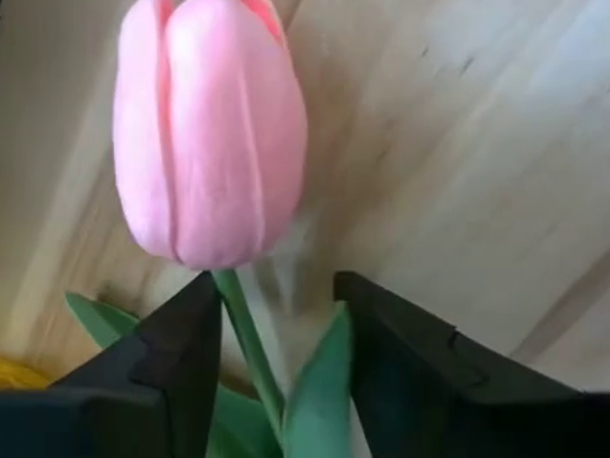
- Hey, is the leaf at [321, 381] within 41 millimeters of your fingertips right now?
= yes
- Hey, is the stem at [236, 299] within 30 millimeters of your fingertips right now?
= yes
